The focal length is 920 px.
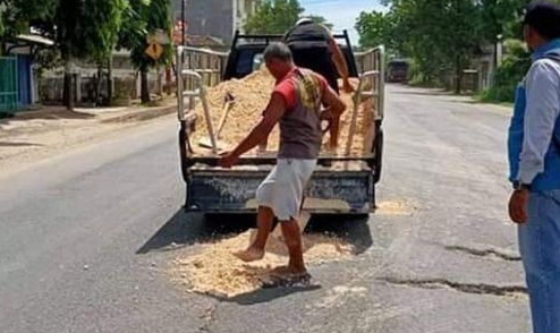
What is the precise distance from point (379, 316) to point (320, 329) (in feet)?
1.58

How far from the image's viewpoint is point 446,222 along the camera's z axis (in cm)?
940

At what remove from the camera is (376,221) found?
30.6 ft

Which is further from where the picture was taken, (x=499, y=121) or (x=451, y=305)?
(x=499, y=121)

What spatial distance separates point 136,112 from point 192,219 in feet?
84.8

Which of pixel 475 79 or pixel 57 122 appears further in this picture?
pixel 475 79

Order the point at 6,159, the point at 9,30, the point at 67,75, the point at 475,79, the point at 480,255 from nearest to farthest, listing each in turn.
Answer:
the point at 480,255 → the point at 6,159 → the point at 9,30 → the point at 67,75 → the point at 475,79

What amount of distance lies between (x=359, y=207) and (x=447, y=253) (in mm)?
966

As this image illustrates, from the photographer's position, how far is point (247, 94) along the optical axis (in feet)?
36.3

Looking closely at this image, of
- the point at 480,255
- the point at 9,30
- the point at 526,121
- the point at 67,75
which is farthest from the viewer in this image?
the point at 67,75

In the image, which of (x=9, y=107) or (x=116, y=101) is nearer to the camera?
(x=9, y=107)

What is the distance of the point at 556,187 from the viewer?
469 cm

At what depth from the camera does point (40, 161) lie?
1666 centimetres

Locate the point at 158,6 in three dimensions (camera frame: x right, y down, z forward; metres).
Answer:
(-5.09, -6.70, 38.93)

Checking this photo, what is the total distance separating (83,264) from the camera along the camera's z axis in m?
7.50

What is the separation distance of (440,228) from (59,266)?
373 centimetres

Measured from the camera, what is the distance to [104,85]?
136 feet

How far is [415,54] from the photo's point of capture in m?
74.5

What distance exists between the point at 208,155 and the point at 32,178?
18.2 ft

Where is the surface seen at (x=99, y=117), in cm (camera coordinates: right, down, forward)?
(-617, -168, 3174)

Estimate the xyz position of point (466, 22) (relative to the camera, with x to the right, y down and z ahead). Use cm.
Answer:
(1170, -906, 5799)

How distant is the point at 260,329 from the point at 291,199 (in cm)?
136

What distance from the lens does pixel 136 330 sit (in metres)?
5.64
